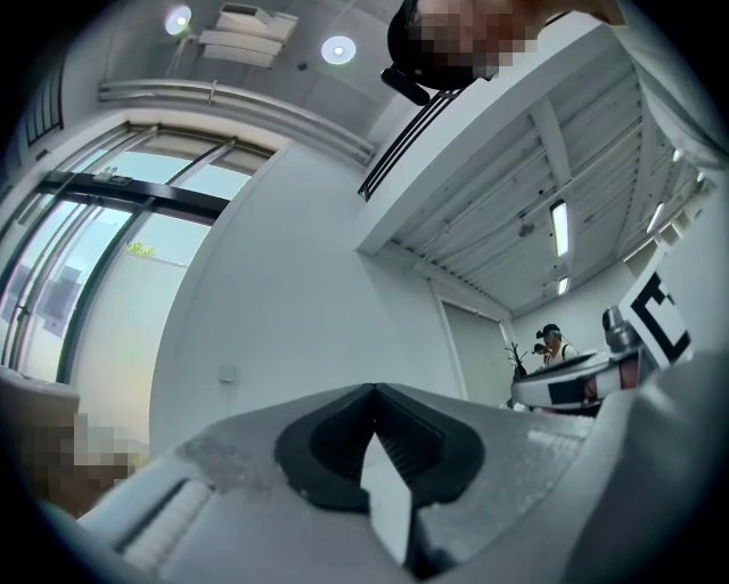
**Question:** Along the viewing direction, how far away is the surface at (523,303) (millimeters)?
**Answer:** 3878 millimeters

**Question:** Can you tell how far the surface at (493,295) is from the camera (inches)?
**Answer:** 129.7 inches

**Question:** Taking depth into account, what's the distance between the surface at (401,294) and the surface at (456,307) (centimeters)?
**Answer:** 156.4 centimeters

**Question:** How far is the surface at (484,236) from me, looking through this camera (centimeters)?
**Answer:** 183.5 centimeters

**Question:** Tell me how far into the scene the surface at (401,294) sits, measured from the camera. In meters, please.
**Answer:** 1.694 meters

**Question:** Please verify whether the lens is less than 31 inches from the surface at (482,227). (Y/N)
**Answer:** N

